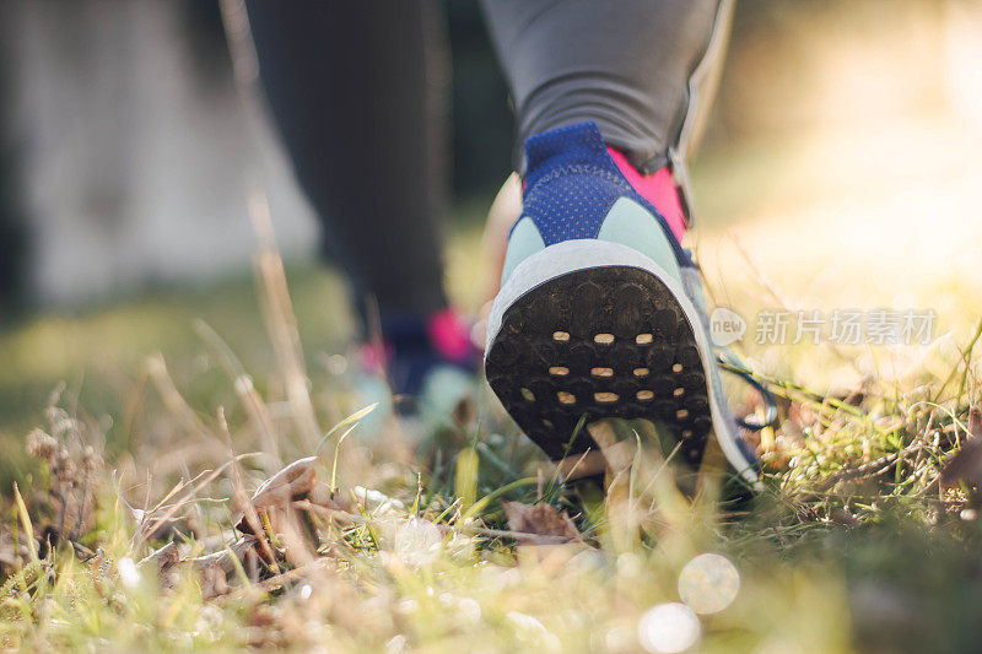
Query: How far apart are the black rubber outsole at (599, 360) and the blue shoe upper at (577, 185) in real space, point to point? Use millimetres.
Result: 75 millimetres
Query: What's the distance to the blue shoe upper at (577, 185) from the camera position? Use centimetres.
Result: 46.9 centimetres
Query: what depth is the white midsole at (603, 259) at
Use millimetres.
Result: 433 millimetres
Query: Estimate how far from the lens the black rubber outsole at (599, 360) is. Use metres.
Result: 0.440 metres
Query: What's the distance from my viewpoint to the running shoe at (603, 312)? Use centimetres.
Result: 43.4 centimetres
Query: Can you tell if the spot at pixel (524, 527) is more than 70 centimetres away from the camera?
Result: no
